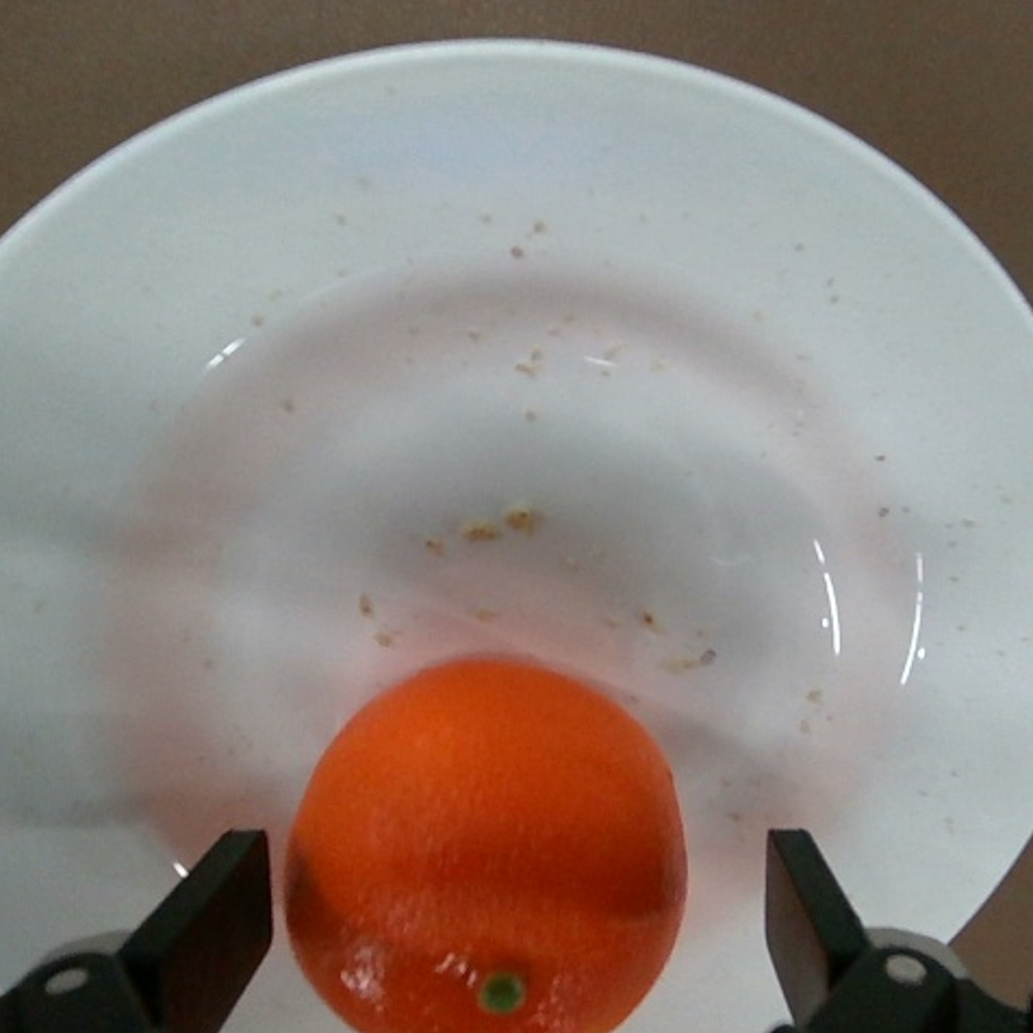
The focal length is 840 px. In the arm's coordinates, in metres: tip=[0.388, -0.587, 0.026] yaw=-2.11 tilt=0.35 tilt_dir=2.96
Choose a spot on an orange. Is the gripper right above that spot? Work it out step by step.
Orange: at (487, 849)
Spot straight below the gripper: (520, 847)
Error right in the image: about -0.005 m
Error up in the image: about 0.025 m
Image right, in the arm's axes = (cos(yaw), sin(yaw)) = (cos(-2.11), sin(-2.11)) = (-0.513, -0.858)
Image up, in the arm's axes = (-sin(yaw), cos(yaw)) = (0.858, -0.513)
Move = error right * image right + error up * image up = -0.005 * (-0.513, -0.858) + 0.025 * (0.858, -0.513) = (0.024, -0.009) m
Goal = tip + move = (0.388, -0.587) + (0.024, -0.009) = (0.412, -0.596) m
Length of the move = sqrt(0.024^2 + (-0.009)^2) = 0.026 m
Lined up (within 0.02 m)? 0.026 >= 0.02, so no
